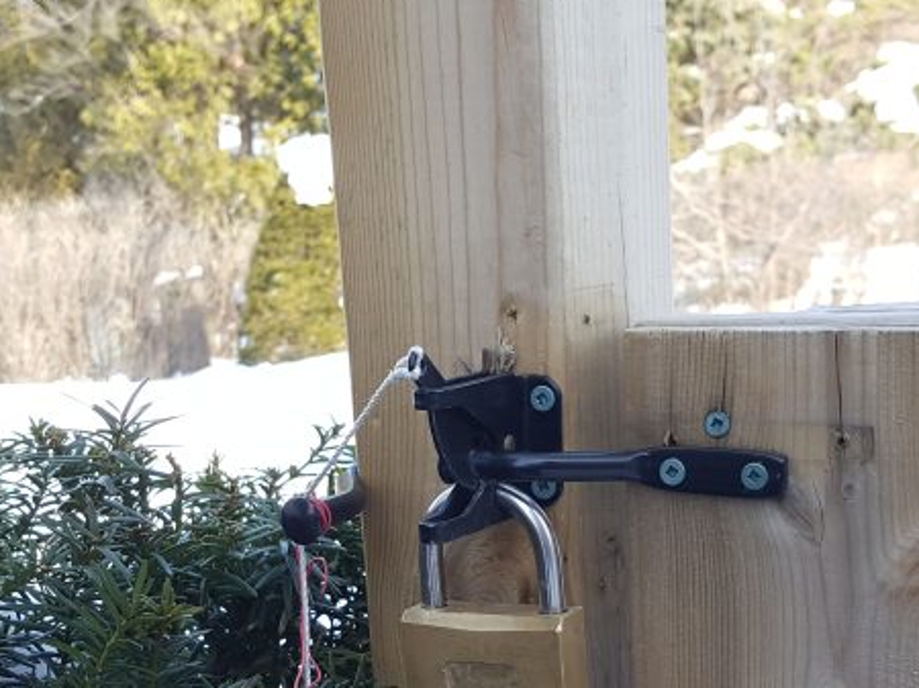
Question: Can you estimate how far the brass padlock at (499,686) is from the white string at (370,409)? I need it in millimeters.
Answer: 105 mm

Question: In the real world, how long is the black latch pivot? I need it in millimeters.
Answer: 110 mm

